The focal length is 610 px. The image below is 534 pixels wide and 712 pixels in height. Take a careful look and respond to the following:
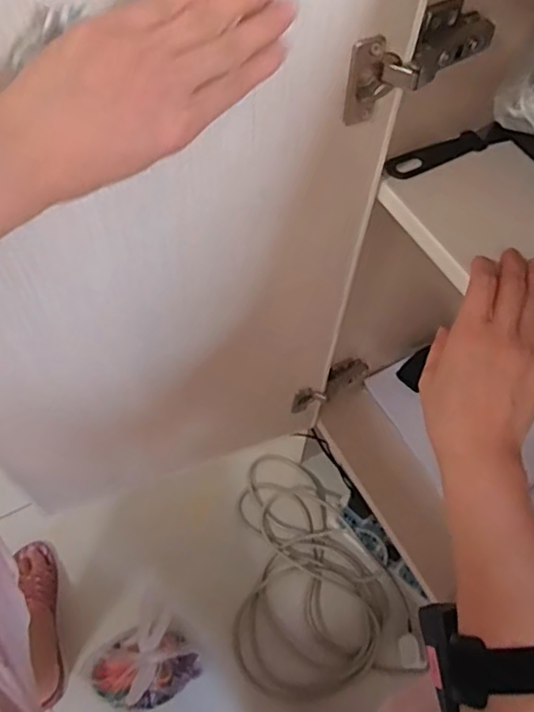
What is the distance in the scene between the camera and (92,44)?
26.9cm

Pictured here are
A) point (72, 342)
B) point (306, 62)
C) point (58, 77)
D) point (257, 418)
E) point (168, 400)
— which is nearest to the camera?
point (58, 77)

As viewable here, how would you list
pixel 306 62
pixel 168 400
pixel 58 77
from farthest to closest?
pixel 168 400 > pixel 306 62 > pixel 58 77

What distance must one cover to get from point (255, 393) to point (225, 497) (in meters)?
0.354

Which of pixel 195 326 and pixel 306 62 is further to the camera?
pixel 195 326

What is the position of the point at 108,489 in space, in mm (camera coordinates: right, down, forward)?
(-209, 176, 805)

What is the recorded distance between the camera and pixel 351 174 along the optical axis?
46.2 centimetres

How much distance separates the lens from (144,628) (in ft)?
2.720

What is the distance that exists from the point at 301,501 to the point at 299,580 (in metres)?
0.123

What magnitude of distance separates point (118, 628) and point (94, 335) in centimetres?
56.9

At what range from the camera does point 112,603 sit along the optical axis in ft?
3.064

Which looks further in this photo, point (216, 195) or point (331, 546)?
point (331, 546)

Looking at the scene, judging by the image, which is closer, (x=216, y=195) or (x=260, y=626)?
(x=216, y=195)

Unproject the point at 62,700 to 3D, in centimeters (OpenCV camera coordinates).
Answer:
(-28.5, 48.1, 85.4)

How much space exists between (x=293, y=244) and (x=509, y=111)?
0.192 meters

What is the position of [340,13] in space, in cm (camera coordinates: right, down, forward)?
(4.2, -19.5, 34.3)

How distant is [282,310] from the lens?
0.595 meters

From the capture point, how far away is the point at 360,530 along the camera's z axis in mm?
976

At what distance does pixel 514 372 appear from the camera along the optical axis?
384 millimetres

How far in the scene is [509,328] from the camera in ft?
1.296

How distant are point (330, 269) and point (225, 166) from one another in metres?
0.176

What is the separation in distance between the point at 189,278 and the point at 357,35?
0.225m

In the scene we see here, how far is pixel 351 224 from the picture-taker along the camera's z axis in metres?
0.512
